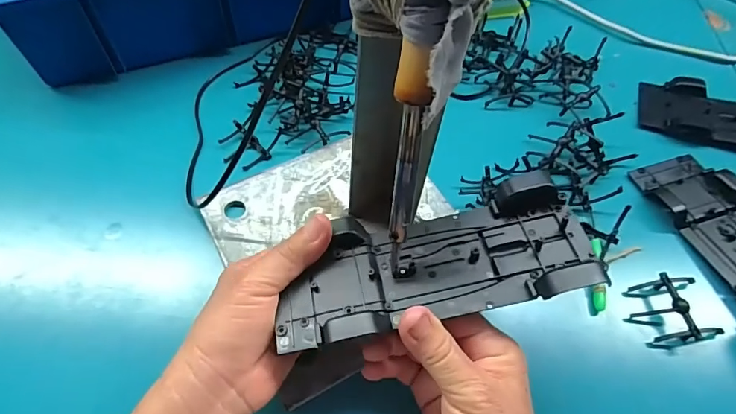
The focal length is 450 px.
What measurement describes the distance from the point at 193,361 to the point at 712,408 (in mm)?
364

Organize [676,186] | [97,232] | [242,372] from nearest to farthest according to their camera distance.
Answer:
1. [242,372]
2. [97,232]
3. [676,186]

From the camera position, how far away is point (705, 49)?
55.5 centimetres

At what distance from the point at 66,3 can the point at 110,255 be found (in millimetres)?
240

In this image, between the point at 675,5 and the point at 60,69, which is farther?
the point at 675,5

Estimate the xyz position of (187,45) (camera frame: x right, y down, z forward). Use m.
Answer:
(-0.201, -0.179, 0.485)

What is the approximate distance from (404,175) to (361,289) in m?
0.077

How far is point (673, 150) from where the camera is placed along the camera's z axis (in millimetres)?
451

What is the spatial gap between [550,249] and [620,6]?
19.78 inches

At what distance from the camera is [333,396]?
1.047 ft

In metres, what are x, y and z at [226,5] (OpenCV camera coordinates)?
(-0.151, -0.215, 0.466)

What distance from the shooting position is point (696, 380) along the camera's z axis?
1.154 ft

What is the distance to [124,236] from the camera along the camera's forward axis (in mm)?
382

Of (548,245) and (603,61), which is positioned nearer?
(548,245)

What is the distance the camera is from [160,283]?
360 millimetres

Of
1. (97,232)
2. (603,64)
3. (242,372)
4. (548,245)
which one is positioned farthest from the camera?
(603,64)

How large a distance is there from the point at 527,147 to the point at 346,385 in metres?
0.284

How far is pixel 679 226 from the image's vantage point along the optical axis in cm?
40.2

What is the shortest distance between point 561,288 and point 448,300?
6.2 centimetres

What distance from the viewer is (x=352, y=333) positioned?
0.821 feet

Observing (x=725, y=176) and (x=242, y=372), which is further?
(x=725, y=176)

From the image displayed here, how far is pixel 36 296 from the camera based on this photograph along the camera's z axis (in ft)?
1.137

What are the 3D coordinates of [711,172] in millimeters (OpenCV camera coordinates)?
(317, -32, 430)
